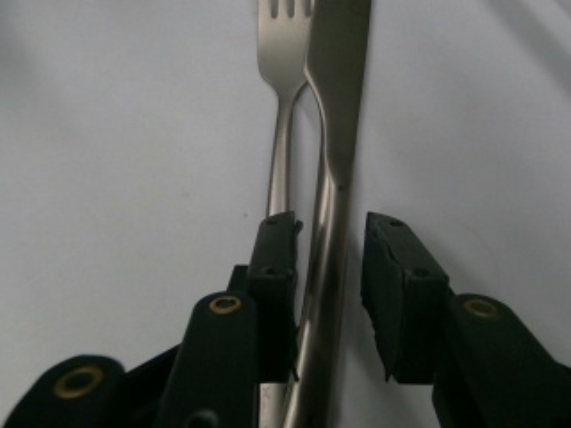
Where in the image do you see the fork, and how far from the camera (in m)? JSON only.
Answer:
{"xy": [286, 54], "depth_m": 0.129}

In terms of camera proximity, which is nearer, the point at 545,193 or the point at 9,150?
the point at 545,193

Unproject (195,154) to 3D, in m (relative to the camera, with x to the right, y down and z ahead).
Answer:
(-0.030, -0.020, 0.131)

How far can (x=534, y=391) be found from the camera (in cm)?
5.0

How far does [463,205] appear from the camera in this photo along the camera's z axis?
0.381 feet

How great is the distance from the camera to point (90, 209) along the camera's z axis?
134mm

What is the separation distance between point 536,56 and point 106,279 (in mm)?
156

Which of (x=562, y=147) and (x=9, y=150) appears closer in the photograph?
(x=562, y=147)

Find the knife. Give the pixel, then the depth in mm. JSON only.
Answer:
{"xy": [338, 107], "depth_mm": 124}

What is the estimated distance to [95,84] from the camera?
14.1 cm

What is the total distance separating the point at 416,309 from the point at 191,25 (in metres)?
0.123

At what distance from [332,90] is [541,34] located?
0.067m

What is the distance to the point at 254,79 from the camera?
132mm

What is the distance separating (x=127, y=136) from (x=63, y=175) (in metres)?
0.027

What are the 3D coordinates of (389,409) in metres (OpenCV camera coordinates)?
(0.031, 0.057, 0.112)

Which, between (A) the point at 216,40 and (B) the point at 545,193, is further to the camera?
(A) the point at 216,40

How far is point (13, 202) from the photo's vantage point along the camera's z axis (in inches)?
5.49

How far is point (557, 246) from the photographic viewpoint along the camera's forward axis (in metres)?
0.111

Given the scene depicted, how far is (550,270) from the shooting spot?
0.110m
